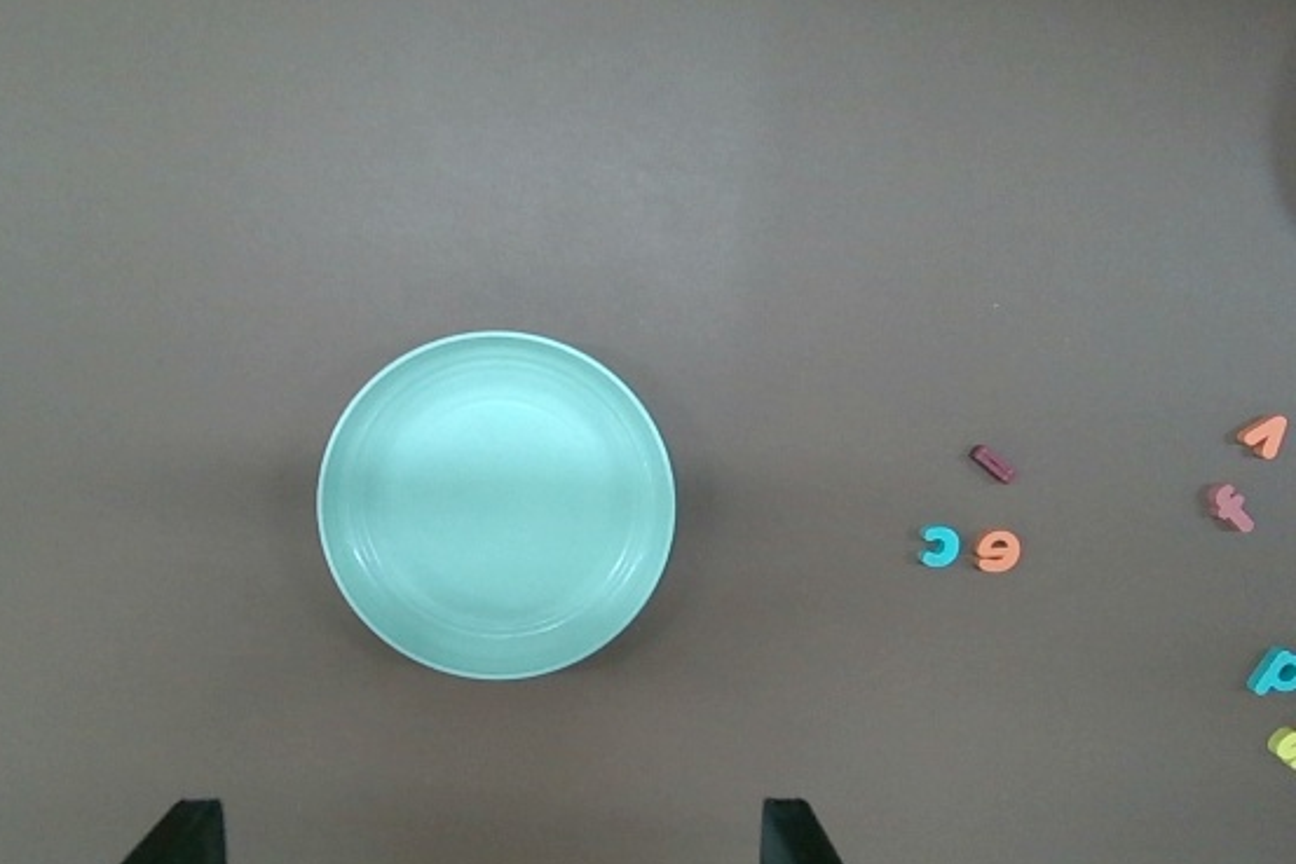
Planning a pinch grasp: is the green plate narrower than the 9 centimeters finger gap? Write 1 for yes and 0 for no.
0
